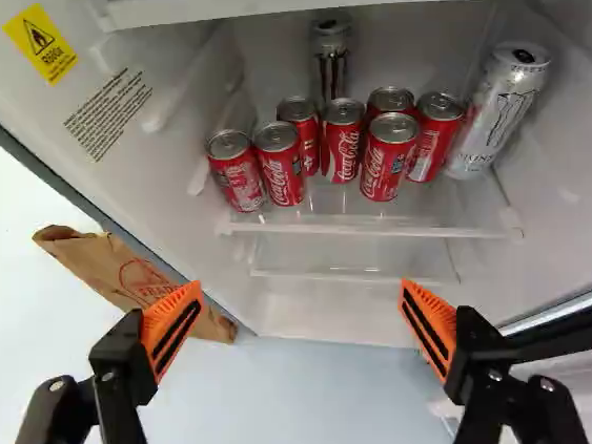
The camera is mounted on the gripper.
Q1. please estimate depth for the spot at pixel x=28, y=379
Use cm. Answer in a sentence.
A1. The distance between the lens and the spot at pixel x=28, y=379 is 63.1 cm.

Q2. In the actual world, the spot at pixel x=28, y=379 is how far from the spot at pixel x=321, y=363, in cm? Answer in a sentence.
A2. The distance separating the spot at pixel x=28, y=379 and the spot at pixel x=321, y=363 is roughly 77.4 cm.

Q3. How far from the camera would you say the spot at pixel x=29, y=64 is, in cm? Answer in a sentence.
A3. In camera coordinates, the spot at pixel x=29, y=64 has a depth of 13.3 cm.

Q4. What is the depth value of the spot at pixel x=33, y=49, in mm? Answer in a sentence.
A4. The spot at pixel x=33, y=49 has a depth from the camera of 134 mm.

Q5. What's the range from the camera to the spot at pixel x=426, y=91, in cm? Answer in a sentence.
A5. The spot at pixel x=426, y=91 is at a depth of 43.6 cm.

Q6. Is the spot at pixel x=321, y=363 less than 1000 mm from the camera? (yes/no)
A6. Yes

